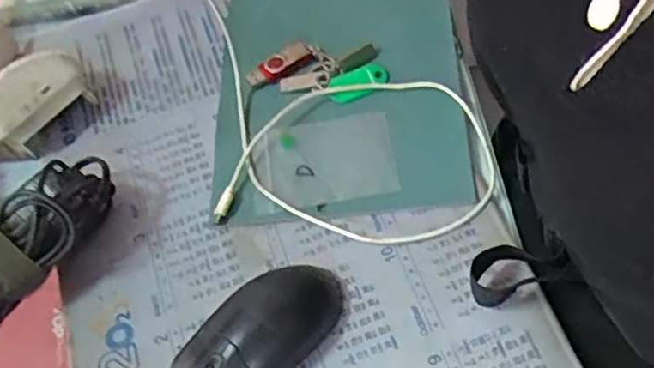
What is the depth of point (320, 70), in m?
0.489
